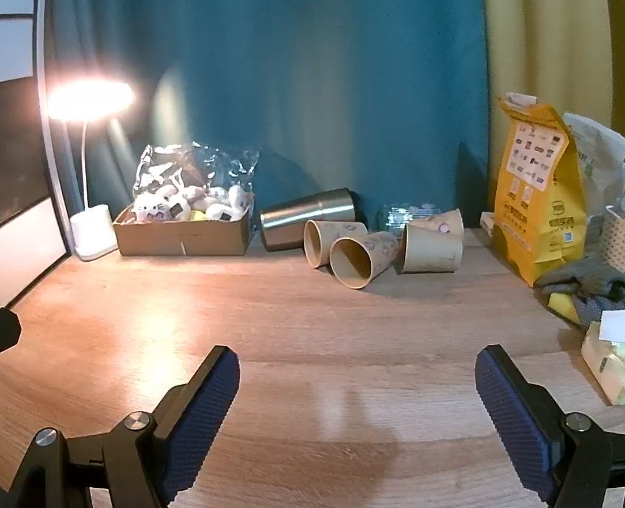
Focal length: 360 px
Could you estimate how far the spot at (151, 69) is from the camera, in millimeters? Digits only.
541
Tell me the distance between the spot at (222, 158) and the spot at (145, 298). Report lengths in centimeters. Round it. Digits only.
28
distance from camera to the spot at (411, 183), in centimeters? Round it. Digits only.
61
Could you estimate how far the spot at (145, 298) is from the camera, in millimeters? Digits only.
481
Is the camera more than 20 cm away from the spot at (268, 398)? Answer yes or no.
Yes.
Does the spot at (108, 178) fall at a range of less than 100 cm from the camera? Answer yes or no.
Yes.
